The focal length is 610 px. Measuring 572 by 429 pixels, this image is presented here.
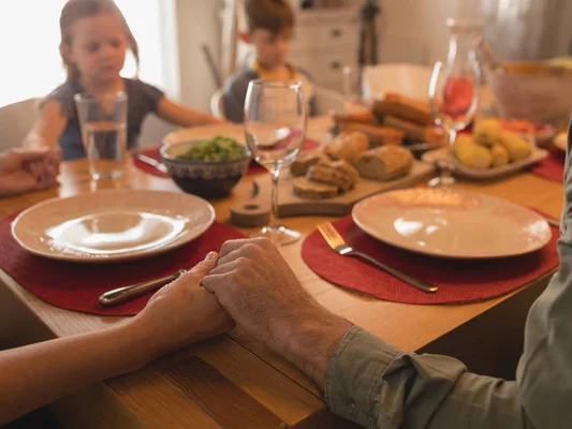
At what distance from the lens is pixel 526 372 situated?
23.6 inches

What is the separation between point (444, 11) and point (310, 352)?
3.65 meters

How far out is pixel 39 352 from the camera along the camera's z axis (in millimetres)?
655

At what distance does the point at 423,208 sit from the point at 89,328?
64 cm

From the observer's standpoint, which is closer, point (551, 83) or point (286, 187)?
point (286, 187)

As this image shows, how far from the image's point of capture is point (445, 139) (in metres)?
1.57

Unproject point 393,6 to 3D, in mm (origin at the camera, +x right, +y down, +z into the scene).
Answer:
(726, -1405, 4106)

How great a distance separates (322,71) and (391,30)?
763 millimetres

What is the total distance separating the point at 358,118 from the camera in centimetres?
159

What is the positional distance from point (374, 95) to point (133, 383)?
1616 mm

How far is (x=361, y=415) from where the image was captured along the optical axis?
646mm

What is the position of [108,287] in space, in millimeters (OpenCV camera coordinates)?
(-250, 104, 853)

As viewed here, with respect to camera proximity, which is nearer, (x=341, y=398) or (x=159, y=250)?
(x=341, y=398)

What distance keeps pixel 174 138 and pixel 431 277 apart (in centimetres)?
90

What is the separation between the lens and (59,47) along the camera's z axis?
160 cm

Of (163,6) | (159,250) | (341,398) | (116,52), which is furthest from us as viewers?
(163,6)

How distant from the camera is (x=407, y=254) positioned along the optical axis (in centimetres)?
99

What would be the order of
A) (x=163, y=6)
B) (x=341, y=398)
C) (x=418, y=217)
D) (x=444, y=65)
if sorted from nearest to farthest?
(x=341, y=398) → (x=418, y=217) → (x=444, y=65) → (x=163, y=6)

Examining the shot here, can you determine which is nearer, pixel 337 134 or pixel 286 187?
pixel 286 187

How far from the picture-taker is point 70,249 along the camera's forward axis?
0.94 metres

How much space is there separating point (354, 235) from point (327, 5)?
2.91 m

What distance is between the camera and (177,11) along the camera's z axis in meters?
3.44

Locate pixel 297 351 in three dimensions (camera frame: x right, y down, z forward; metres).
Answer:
(0.01, 0.15, 0.68)
